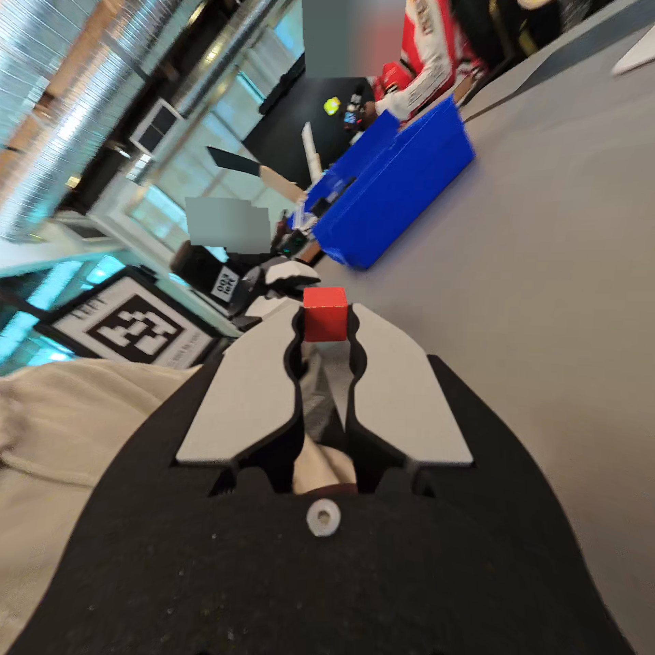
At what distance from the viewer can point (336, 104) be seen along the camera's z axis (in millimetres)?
3511

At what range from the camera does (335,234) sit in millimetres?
455

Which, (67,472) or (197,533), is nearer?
(197,533)

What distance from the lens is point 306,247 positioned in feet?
2.974

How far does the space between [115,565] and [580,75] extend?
646 millimetres

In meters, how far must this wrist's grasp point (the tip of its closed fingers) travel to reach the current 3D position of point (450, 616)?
0.117

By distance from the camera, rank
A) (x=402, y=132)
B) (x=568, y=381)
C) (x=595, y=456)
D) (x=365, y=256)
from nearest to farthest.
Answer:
(x=595, y=456)
(x=568, y=381)
(x=365, y=256)
(x=402, y=132)

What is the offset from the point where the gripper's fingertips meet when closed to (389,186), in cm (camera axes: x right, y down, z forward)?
(10.2, -22.1, 30.6)

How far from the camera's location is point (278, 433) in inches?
2.68

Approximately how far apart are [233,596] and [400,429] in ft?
0.149

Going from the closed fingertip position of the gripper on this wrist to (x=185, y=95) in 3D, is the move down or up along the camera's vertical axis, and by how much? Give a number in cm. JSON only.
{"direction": "up", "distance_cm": 308.0}

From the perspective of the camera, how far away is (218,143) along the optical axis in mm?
4576

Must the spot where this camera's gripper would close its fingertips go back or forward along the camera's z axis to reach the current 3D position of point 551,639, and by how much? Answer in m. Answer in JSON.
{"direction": "back", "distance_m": 0.106}

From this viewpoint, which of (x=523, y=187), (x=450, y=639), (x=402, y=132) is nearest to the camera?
(x=450, y=639)

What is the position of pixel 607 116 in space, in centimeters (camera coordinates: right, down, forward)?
(28.6, -21.6, 28.1)

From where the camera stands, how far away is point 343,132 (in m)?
3.644

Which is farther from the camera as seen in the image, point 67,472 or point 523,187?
point 523,187

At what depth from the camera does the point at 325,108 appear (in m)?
3.517

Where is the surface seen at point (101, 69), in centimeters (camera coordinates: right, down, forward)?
(-198.2, -227.0, 241.4)

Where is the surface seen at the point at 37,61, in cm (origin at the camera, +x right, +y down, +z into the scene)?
(-204.6, -187.5, 193.8)

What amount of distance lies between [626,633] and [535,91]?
67.1cm

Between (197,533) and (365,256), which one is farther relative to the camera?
(365,256)

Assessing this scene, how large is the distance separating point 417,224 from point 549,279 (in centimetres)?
30.1

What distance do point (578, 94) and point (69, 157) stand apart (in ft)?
12.885

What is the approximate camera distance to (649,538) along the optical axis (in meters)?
0.102

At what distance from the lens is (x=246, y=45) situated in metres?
3.823

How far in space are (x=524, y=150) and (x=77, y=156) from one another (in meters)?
3.946
